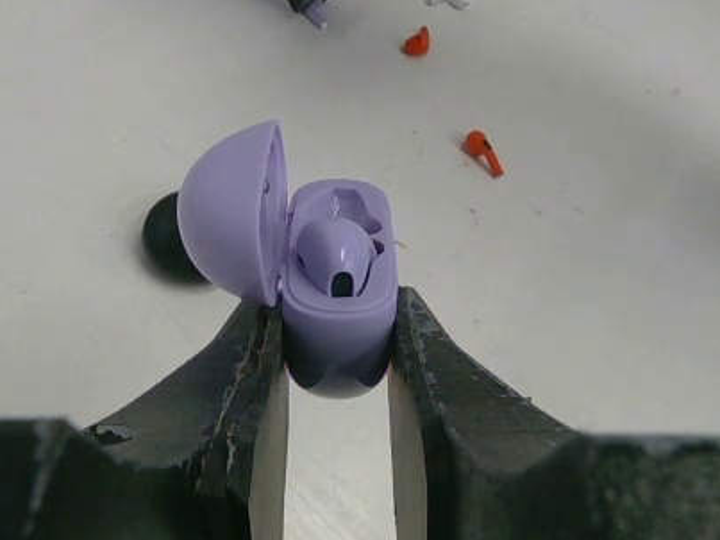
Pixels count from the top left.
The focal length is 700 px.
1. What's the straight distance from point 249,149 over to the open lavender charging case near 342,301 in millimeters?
About 32 mm
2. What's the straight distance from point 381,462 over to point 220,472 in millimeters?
About 253 mm
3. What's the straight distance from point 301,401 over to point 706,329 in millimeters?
About 240 mm
